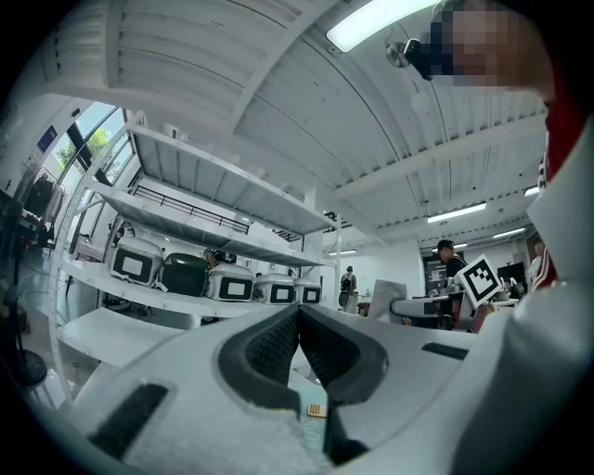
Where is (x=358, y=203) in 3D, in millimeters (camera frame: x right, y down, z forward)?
(1324, -677, 2749)

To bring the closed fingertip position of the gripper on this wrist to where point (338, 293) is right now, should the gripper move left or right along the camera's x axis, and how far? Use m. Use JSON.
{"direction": "right", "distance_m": 0.402}

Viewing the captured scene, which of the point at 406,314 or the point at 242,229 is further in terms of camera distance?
the point at 242,229

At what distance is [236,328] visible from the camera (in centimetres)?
6.9

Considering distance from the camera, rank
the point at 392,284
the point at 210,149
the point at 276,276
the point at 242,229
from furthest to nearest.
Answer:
the point at 242,229
the point at 210,149
the point at 276,276
the point at 392,284

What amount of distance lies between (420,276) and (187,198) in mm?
8243

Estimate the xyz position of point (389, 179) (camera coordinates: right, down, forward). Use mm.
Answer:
(1381, -831, 1756)

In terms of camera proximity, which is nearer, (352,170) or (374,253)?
(352,170)

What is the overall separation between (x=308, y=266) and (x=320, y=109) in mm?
1825

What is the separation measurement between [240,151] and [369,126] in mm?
1585

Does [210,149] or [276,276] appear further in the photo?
[210,149]

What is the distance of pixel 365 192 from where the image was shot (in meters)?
2.384

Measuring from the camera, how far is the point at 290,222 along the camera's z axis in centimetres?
155.5

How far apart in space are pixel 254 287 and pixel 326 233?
13.327 ft

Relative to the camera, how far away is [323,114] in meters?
1.255

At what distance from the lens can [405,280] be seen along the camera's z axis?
346.7cm

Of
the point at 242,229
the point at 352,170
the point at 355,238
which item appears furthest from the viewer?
the point at 242,229

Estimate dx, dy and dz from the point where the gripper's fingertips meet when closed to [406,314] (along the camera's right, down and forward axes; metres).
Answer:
(0.183, 0.081, 0.073)

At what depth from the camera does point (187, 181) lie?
0.979 meters

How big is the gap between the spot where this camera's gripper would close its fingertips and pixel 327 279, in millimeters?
5195

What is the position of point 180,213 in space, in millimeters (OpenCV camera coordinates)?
(-584, -112, 592)

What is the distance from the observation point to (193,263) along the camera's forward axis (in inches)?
30.12

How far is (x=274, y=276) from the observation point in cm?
108.0

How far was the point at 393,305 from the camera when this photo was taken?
0.210 m

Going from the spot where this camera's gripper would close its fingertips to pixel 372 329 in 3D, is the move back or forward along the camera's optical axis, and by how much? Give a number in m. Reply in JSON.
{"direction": "back", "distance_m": 0.045}

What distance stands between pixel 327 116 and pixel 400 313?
1838 mm

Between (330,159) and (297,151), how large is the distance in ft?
1.620
